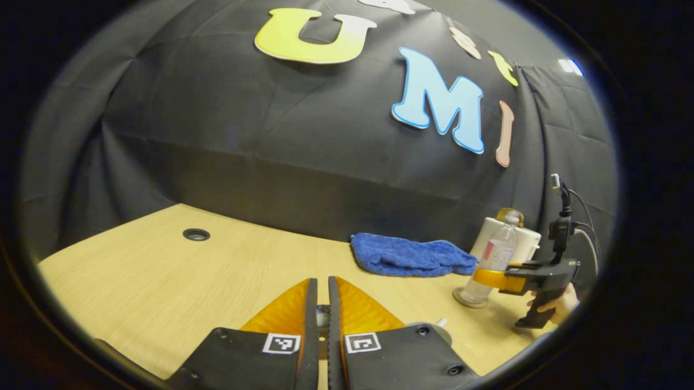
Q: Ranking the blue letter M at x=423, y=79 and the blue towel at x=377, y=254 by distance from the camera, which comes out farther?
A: The blue letter M
